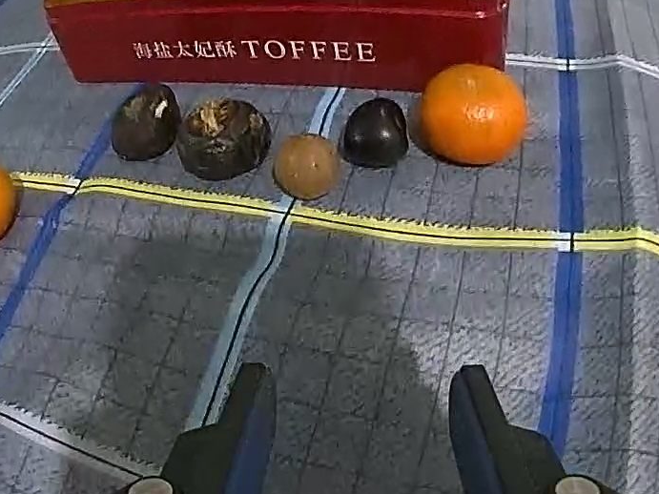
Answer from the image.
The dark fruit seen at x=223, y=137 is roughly 3.7 cm across.
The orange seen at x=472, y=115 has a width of 4.0 cm.
